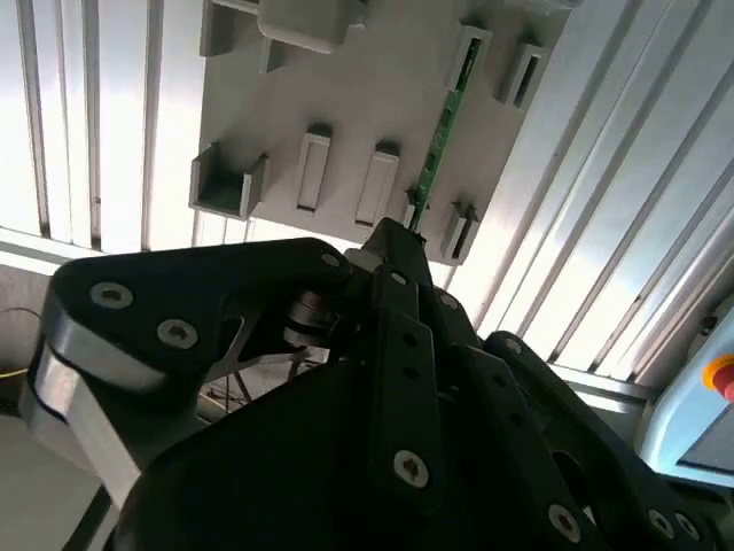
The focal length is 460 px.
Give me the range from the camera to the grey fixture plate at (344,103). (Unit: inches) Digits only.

11.6

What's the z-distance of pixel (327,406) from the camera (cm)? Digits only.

7.8

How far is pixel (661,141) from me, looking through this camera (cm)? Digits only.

30.7

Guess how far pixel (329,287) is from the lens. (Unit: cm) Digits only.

11.2

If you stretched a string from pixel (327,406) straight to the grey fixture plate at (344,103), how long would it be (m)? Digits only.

0.253

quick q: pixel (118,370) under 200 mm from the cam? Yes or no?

yes

